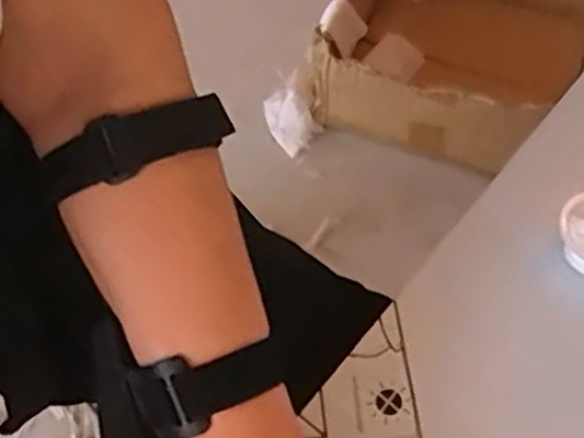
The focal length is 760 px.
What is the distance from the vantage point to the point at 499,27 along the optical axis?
1.15 m

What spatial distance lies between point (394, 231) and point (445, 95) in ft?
0.60

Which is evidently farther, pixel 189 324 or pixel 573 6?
pixel 573 6

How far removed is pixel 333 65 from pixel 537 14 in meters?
0.37

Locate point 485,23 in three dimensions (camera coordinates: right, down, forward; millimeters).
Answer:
(304, -306, 1159)

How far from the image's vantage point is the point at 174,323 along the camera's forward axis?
330mm

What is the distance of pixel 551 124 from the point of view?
50.2cm

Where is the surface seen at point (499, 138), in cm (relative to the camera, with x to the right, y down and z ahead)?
(25.3, -9.8, 90.5)

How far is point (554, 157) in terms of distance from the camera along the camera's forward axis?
490 mm

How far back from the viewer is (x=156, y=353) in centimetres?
33.5

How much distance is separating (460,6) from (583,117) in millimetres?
719

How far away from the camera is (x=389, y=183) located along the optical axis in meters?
0.99

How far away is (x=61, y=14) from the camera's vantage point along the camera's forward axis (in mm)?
283

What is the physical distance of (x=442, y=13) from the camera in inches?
46.60

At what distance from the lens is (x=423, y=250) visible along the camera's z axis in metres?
0.94

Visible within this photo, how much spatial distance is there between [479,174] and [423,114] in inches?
4.15

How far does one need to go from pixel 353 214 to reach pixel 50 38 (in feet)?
2.42

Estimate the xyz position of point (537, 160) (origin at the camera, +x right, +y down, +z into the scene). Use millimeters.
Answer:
(160, -38, 482)

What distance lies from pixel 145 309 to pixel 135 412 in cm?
6.4

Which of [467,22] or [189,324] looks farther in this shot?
[467,22]
